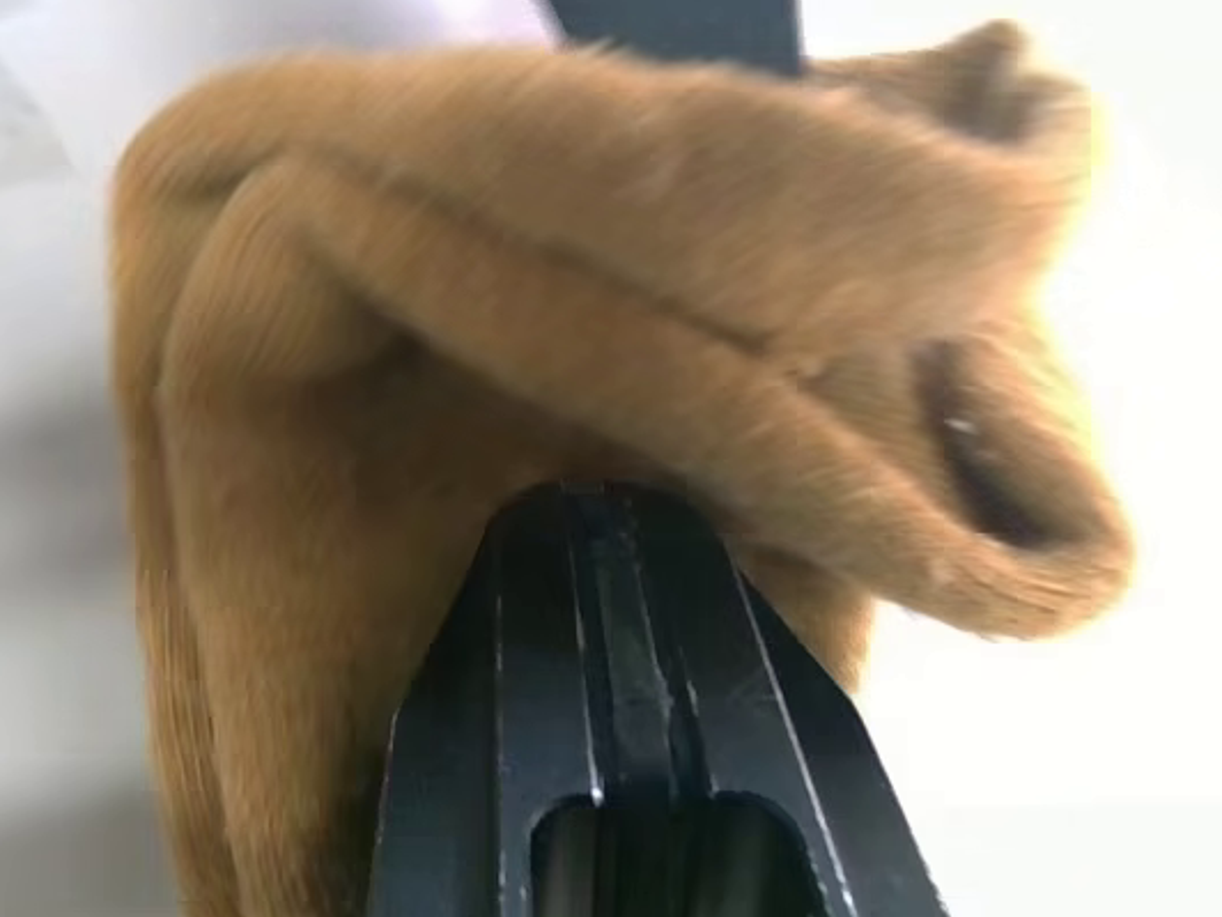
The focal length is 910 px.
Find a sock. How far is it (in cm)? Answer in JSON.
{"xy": [455, 286], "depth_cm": 7.0}
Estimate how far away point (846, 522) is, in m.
0.068
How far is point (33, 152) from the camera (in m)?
0.107
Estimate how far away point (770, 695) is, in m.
0.062
